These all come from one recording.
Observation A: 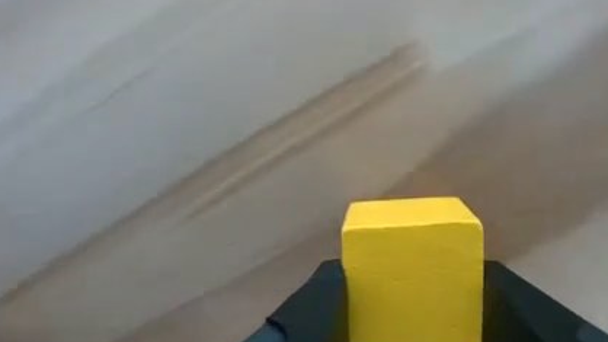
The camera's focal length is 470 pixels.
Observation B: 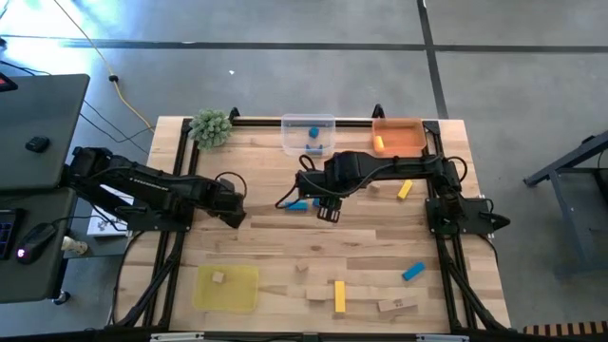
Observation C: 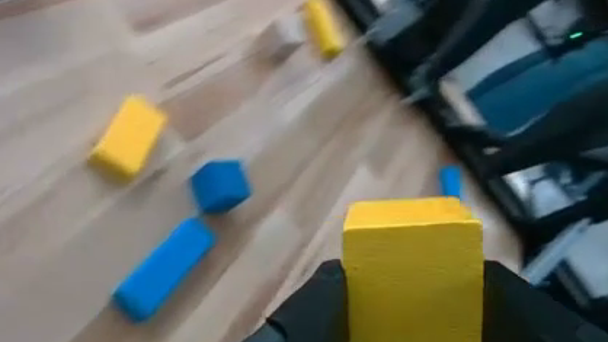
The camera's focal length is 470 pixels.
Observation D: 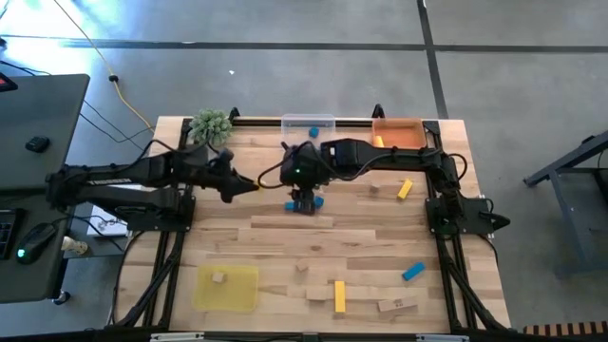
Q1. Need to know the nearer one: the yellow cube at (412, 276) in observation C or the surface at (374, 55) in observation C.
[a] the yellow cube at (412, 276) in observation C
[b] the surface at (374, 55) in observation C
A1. a

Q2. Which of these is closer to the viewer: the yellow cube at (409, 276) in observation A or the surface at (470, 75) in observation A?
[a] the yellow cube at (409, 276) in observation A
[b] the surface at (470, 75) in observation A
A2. a

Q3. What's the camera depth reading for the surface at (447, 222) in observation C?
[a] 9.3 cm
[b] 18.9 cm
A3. a

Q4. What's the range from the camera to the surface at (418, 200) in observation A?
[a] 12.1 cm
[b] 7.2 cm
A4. a

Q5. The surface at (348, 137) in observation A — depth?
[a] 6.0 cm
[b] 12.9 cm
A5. b

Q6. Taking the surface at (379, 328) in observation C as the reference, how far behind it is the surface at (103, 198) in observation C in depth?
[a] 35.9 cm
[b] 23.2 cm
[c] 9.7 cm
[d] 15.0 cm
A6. b

